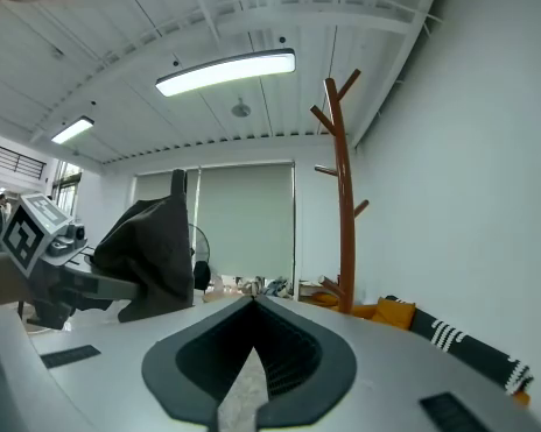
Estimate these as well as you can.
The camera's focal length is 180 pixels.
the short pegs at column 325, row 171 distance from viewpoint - 45.6 cm
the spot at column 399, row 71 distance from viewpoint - 112.1 cm
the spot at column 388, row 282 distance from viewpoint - 173.4 cm
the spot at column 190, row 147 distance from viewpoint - 289.1 cm
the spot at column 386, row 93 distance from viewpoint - 142.3 cm
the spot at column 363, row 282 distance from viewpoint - 224.3 cm
